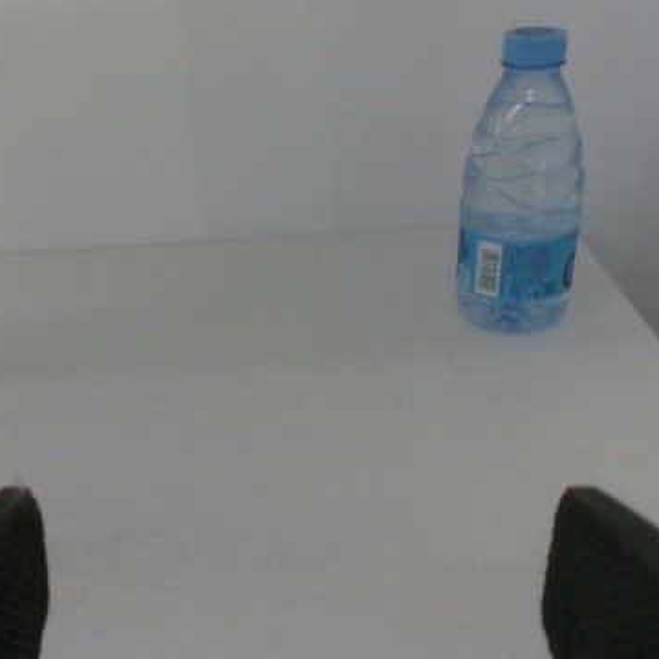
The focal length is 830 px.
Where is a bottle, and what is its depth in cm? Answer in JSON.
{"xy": [522, 171], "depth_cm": 43.6}
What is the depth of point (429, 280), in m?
0.557
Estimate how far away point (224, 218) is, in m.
0.633
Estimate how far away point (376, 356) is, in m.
0.480
